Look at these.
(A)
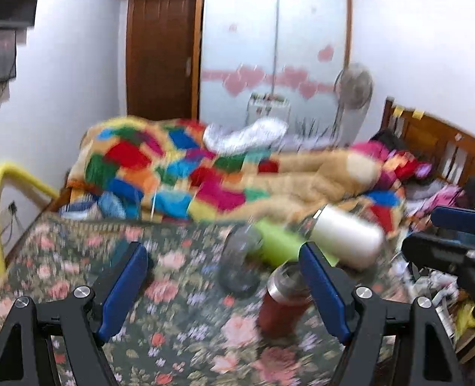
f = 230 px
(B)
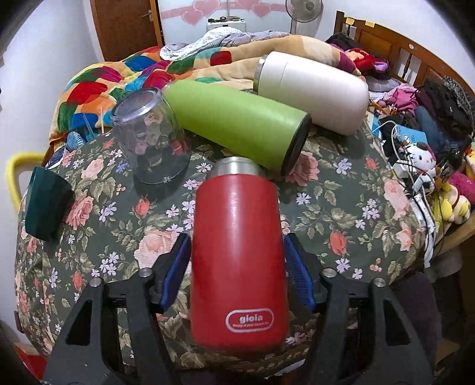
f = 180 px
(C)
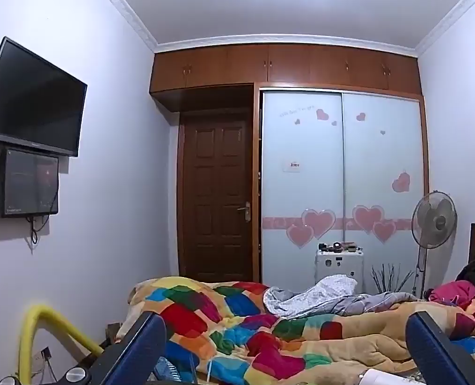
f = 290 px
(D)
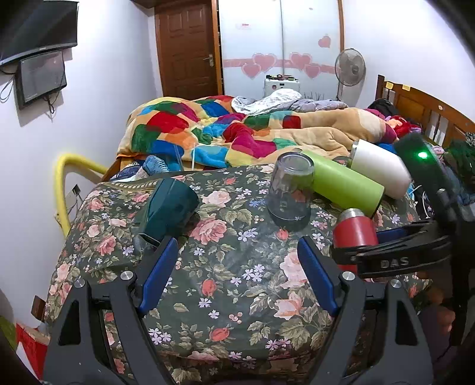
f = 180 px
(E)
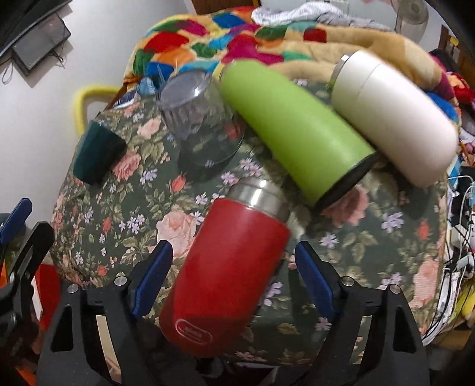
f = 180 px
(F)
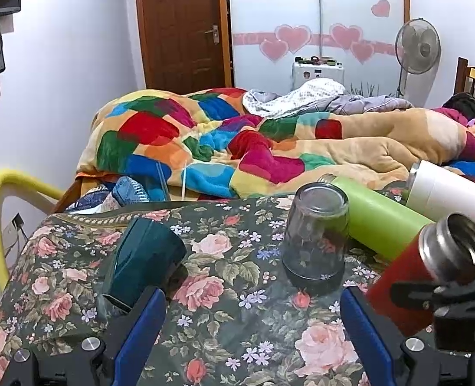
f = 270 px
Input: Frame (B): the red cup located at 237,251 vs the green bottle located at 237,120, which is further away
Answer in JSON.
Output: {"answer": "green bottle"}
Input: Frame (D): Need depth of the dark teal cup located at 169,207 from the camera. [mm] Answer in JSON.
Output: {"answer_mm": 232}
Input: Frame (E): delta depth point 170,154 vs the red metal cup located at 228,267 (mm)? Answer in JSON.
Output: {"answer_mm": 121}
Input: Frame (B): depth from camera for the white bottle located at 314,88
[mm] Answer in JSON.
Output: {"answer_mm": 170}
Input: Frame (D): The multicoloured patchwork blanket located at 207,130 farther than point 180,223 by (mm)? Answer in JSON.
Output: {"answer_mm": 557}
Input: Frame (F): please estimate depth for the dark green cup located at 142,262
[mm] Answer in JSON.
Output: {"answer_mm": 242}
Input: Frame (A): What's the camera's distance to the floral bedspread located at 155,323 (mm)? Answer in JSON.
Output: {"answer_mm": 295}
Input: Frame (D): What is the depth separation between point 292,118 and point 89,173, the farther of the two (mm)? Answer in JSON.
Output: {"answer_mm": 311}
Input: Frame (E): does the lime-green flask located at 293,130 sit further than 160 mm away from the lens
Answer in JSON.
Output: {"answer": false}
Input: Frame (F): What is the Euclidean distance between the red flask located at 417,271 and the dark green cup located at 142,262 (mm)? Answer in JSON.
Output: {"answer_mm": 232}
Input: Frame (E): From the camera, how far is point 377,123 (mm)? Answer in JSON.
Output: {"answer_mm": 116}
